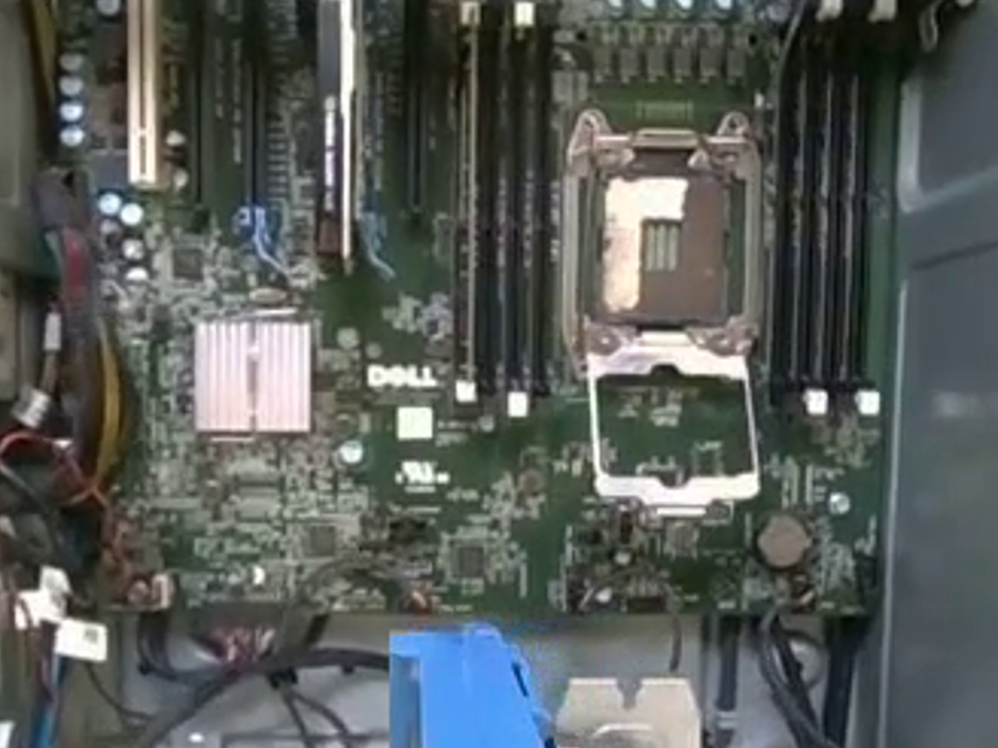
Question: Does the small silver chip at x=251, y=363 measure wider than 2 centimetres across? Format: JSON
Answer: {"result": true}

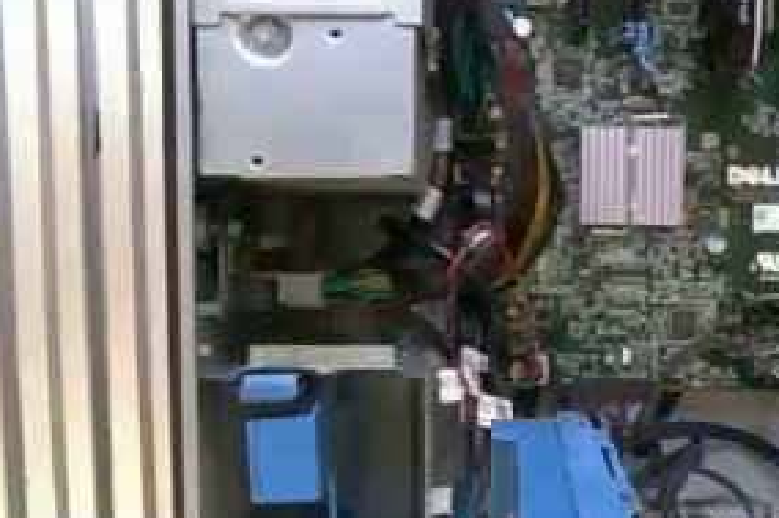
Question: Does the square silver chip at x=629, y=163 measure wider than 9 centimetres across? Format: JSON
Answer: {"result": false}

